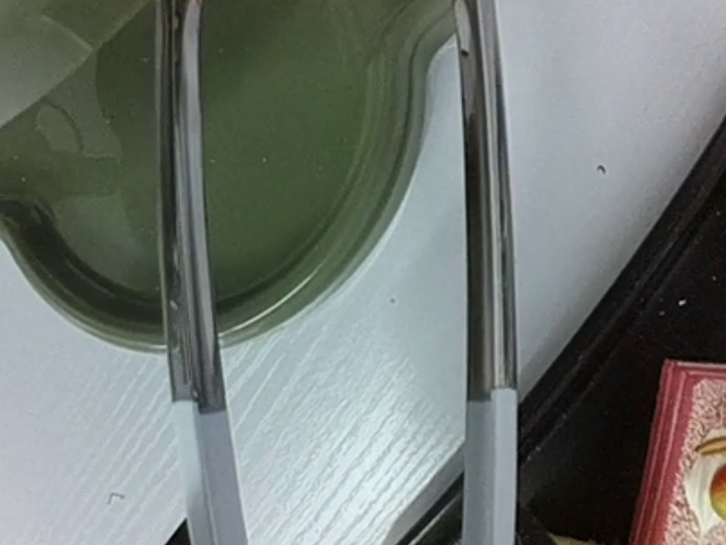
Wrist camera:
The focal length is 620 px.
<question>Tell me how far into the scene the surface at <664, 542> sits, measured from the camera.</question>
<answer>About 13.4cm.</answer>
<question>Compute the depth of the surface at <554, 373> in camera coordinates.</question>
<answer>About 15.0cm.</answer>
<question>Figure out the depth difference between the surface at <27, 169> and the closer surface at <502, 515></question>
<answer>About 13.2cm.</answer>
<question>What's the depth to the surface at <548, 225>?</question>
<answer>About 17.2cm.</answer>
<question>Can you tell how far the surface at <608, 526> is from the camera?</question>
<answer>About 16.9cm.</answer>
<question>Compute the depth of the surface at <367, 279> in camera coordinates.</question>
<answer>About 18.5cm.</answer>
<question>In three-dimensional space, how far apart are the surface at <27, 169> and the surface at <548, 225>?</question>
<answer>About 18.8cm.</answer>
